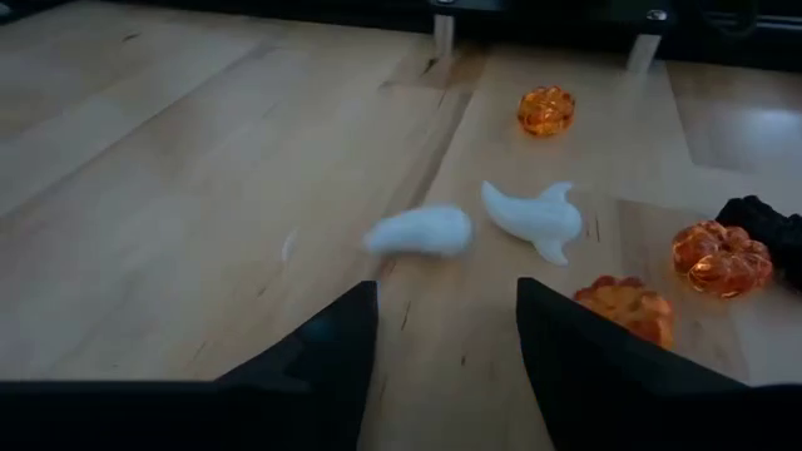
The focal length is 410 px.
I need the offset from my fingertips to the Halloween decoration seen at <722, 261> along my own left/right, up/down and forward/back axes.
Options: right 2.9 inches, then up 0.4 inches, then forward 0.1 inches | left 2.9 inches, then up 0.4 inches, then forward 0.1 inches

right 2.9 inches, then up 0.4 inches, then forward 0.1 inches

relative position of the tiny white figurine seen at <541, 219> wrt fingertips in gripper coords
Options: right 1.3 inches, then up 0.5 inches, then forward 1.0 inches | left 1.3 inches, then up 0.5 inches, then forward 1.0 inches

right 1.3 inches, then up 0.5 inches, then forward 1.0 inches

